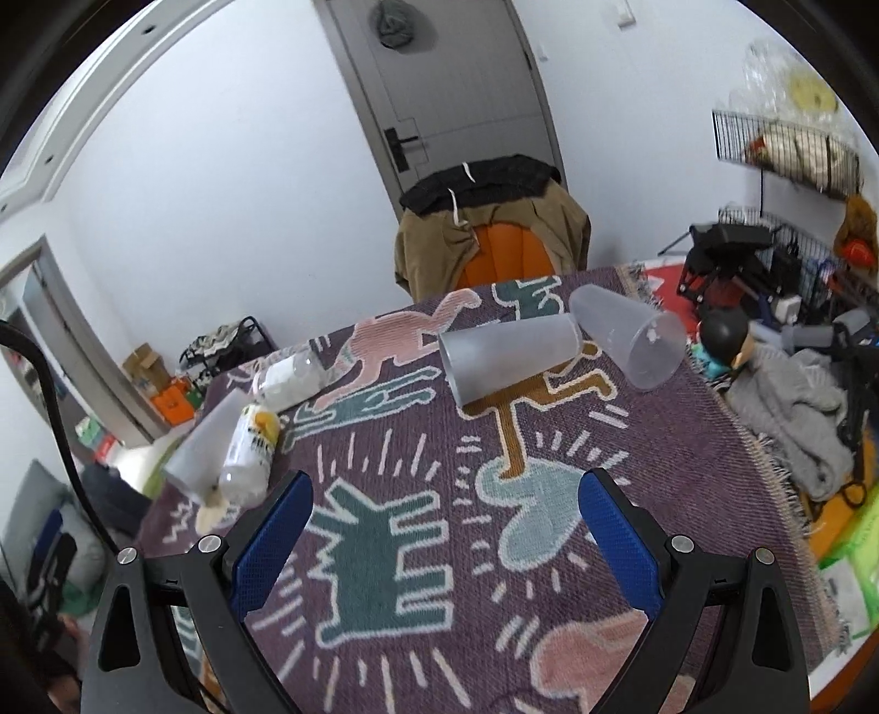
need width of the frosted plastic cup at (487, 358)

approx. 65 millimeters

